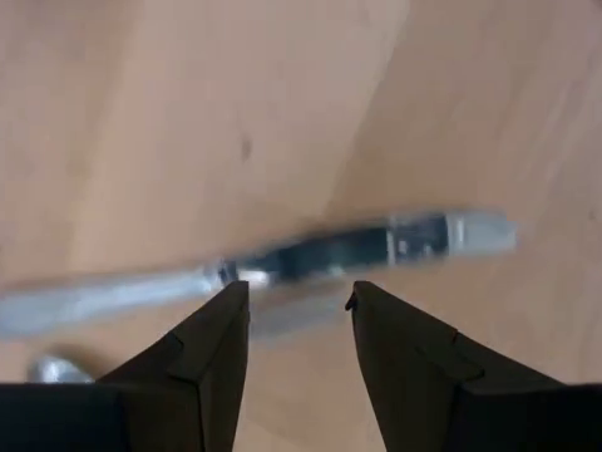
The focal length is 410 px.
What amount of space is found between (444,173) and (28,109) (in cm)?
16.2

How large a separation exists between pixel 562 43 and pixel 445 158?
0.173 feet

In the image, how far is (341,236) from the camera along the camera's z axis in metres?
0.156

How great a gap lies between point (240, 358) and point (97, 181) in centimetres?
10.8

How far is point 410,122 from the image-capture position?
0.150 metres

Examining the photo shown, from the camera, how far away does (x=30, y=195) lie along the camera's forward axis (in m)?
0.158

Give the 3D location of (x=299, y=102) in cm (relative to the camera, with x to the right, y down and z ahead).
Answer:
(-0.1, -4.5, 15.0)

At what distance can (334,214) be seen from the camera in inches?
6.12

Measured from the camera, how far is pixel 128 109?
0.152 metres

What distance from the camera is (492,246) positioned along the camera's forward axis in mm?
156

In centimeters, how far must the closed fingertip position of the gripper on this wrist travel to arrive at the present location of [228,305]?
2.9

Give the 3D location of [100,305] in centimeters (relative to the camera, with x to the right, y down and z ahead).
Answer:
(-8.3, 3.3, 16.2)

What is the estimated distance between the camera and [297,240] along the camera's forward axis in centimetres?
15.7

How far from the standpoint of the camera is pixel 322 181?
15.4 centimetres

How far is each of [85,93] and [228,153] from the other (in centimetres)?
6.1

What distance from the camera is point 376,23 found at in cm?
14.5

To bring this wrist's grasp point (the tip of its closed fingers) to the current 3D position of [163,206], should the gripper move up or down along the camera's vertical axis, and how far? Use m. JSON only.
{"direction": "up", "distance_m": 0.028}

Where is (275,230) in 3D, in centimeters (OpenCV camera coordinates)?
(-1.0, 0.2, 15.7)

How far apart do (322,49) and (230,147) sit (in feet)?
0.159

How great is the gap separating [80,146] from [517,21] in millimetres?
165

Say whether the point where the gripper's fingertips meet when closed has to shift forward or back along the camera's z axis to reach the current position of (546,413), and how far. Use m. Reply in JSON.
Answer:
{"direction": "back", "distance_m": 0.063}

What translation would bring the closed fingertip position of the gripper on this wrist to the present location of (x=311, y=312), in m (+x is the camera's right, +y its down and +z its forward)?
(0.003, 0.014, 0.051)
